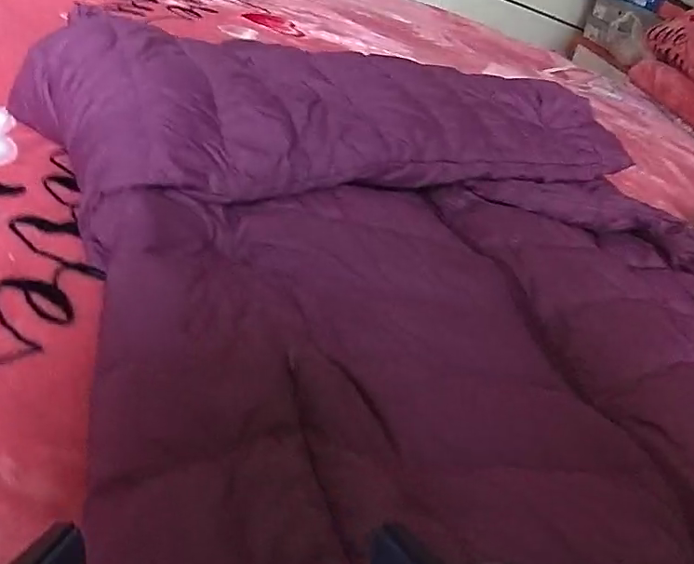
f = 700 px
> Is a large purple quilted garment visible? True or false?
True
